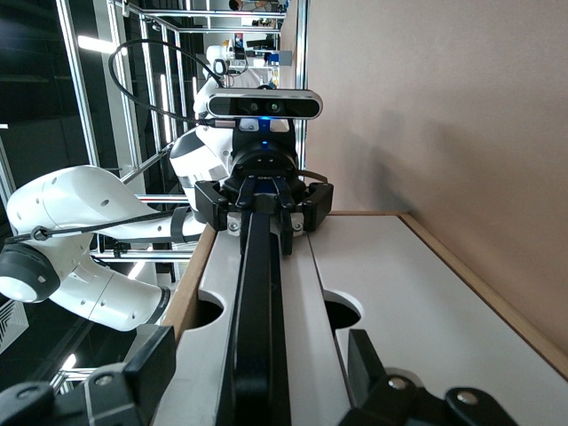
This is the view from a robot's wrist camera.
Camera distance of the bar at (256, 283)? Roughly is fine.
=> The distance between the lens and the bar at (256, 283) is 0.17 metres.
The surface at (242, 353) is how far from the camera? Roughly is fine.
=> The distance from the camera to the surface at (242, 353) comes out to 0.13 metres.
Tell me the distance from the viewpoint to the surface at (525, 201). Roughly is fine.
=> The image puts the surface at (525, 201) at a depth of 0.20 metres.
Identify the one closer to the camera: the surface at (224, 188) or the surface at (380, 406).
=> Comparing the surface at (224, 188) and the surface at (380, 406), the smaller distance from the camera belongs to the surface at (380, 406).
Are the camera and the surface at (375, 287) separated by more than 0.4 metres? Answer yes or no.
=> no
